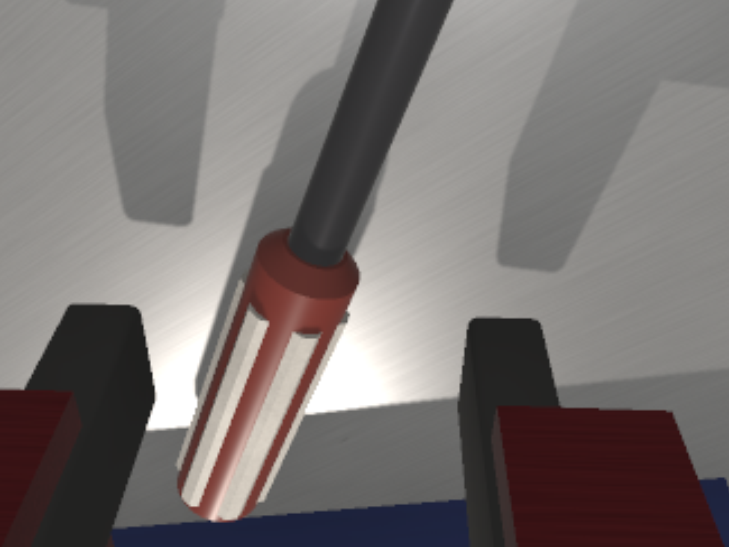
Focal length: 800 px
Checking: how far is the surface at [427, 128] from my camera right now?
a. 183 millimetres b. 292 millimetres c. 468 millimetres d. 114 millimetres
d. 114 millimetres
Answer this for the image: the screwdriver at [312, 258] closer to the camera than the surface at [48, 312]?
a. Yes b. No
a. Yes
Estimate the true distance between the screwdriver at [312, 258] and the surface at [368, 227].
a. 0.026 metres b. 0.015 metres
b. 0.015 metres
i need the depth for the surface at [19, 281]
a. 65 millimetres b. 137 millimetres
b. 137 millimetres
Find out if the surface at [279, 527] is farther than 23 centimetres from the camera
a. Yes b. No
b. No
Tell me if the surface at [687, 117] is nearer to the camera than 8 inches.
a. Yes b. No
a. Yes
